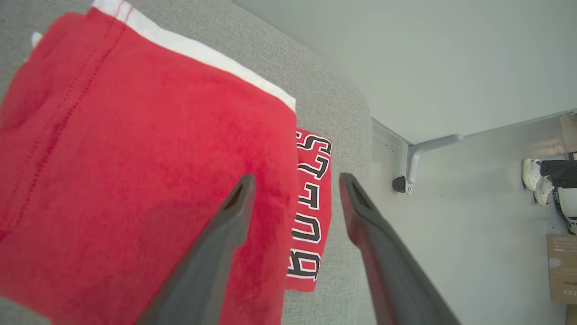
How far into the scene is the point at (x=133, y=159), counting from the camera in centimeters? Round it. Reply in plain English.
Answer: Seen from the camera, the point at (x=133, y=159) lies at a depth of 14 centimeters.
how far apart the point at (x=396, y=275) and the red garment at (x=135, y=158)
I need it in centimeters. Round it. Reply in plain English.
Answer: The segment joining the point at (x=396, y=275) and the red garment at (x=135, y=158) has a length of 15 centimeters.
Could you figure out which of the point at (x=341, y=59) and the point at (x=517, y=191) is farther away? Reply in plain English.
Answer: Of the point at (x=341, y=59) and the point at (x=517, y=191), the camera is farther from the point at (x=517, y=191).
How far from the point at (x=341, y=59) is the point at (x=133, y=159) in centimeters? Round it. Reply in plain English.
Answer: The distance separating the point at (x=133, y=159) and the point at (x=341, y=59) is roughly 60 centimeters.
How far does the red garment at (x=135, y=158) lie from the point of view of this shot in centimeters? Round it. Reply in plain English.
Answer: The red garment at (x=135, y=158) appears at a camera distance of 14 centimeters.
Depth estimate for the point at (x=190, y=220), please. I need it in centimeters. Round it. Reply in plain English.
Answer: From the viewpoint of this photo, the point at (x=190, y=220) is 14 centimeters away.
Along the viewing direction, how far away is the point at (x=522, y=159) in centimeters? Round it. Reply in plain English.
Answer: The point at (x=522, y=159) has a depth from the camera of 165 centimeters.
